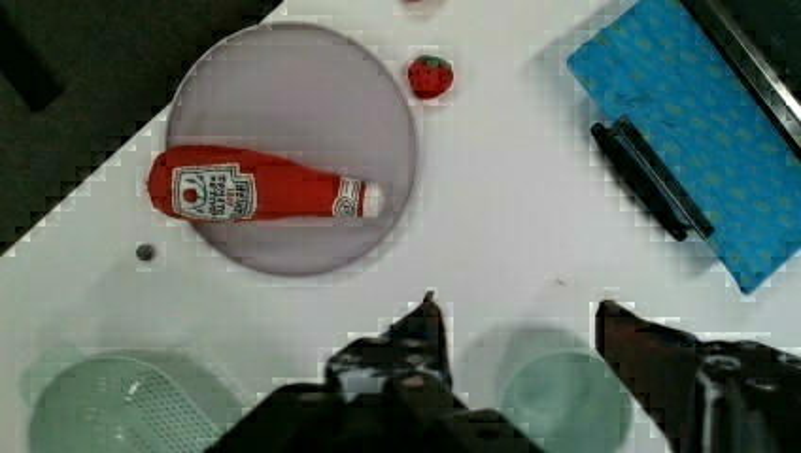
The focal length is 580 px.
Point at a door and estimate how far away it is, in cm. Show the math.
Position in the image: (705, 142)
Opposite edges: (636, 193), (753, 97)
Apparent size = √((753 - 636)² + (193 - 97)²) = 151 px
True size ≈ 13.9 cm
Depth = focal length · true size / apparent size = 580 · 13.9 / 151 = 53.4 cm
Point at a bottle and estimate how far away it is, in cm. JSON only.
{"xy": [255, 195], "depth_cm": 53.4}
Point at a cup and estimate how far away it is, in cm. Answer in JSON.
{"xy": [565, 401], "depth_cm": 56.8}
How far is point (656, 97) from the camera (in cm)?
55.1
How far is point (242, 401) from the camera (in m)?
0.572
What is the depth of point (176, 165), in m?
0.530
